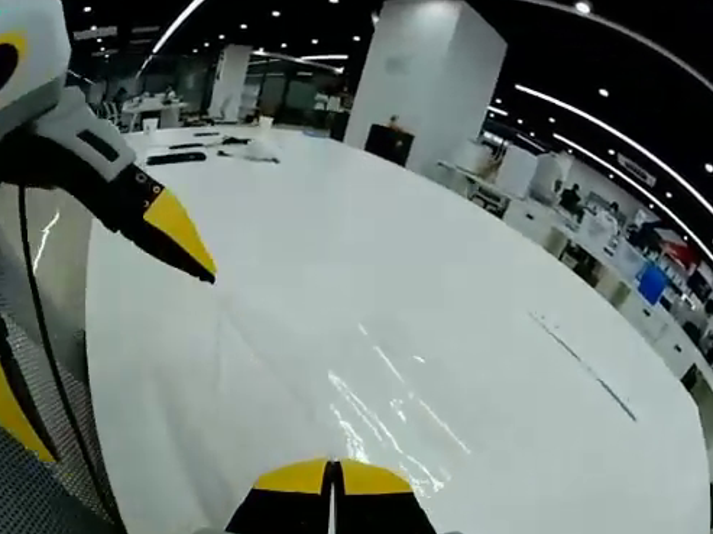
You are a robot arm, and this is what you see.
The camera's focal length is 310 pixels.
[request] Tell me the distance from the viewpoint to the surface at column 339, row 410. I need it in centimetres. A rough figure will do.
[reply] About 22 cm.
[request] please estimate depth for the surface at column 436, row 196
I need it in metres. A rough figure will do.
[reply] I'd say 1.03 m.
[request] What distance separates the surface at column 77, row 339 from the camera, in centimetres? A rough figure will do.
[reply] Roughly 18 cm.
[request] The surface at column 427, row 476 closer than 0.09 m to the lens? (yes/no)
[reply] no
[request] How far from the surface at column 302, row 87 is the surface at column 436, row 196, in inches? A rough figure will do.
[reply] That's roughly 208 in.
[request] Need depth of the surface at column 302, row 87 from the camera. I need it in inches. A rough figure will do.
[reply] It's about 199 in away.
